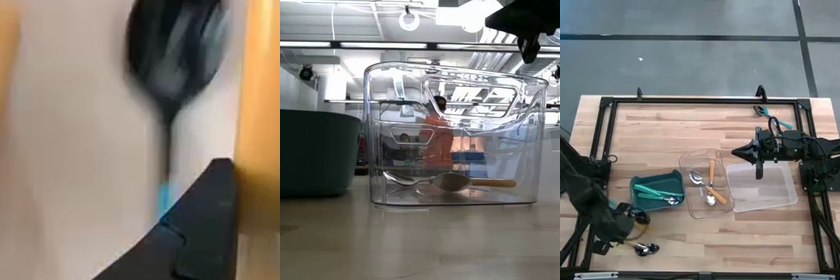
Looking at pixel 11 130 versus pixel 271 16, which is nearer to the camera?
pixel 271 16

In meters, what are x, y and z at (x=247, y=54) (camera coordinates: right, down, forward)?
(0.021, -0.017, 0.098)

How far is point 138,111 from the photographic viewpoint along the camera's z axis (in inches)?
8.22

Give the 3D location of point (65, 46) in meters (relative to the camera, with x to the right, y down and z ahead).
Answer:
(-0.029, -0.037, 0.202)

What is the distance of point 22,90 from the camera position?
0.20 metres

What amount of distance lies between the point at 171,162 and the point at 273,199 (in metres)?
0.12

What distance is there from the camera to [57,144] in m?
0.20

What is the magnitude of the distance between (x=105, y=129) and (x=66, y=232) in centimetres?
4.2

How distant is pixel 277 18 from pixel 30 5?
0.13 meters

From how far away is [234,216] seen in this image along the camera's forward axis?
0.08 meters

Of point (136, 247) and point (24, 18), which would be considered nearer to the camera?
point (136, 247)

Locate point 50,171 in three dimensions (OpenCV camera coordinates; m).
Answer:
(-0.033, 0.011, 0.202)

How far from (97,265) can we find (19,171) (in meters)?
0.05

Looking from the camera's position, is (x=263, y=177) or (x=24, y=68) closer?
(x=263, y=177)

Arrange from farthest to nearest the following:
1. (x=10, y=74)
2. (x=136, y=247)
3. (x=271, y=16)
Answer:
(x=10, y=74) → (x=271, y=16) → (x=136, y=247)

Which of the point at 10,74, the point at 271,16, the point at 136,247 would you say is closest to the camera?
the point at 136,247

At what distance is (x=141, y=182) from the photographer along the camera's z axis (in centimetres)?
21.0

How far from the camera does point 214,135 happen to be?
21.8 centimetres

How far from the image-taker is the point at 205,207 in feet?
0.26

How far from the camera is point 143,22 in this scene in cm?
20.3

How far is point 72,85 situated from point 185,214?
13.3cm

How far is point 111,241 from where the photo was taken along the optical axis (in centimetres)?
20.8

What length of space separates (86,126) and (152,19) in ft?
0.16
